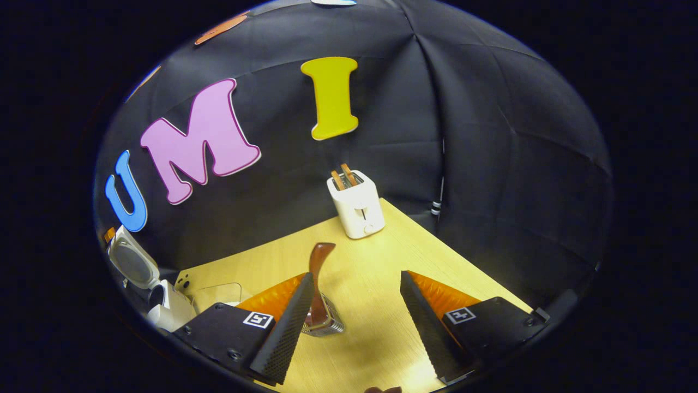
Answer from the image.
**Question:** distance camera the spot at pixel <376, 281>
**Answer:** Approx. 36 cm

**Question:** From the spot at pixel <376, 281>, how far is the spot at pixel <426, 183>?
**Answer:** Approx. 46 cm

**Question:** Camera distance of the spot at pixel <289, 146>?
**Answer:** Approx. 46 cm

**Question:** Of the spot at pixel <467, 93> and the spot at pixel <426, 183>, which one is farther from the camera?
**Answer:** The spot at pixel <426, 183>

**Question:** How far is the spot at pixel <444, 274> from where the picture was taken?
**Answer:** Approx. 32 cm

